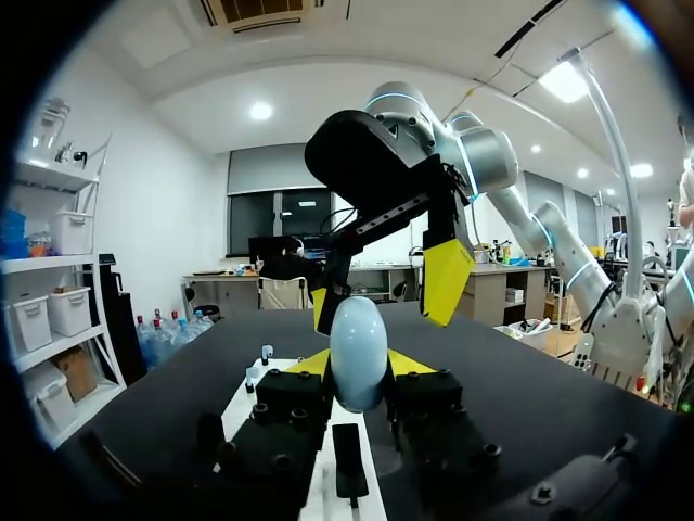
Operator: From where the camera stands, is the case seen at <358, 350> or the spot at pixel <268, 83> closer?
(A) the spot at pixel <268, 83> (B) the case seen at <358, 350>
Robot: (B)
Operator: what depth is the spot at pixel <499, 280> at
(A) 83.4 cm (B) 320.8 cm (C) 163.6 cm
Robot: (C)
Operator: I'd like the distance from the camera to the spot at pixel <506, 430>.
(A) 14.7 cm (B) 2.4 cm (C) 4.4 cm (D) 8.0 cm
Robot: (A)
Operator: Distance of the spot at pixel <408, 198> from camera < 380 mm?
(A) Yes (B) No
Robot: (A)
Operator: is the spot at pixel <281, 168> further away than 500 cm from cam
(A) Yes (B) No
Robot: (B)
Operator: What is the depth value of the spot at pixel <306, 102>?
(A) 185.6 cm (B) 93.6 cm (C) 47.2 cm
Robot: (A)
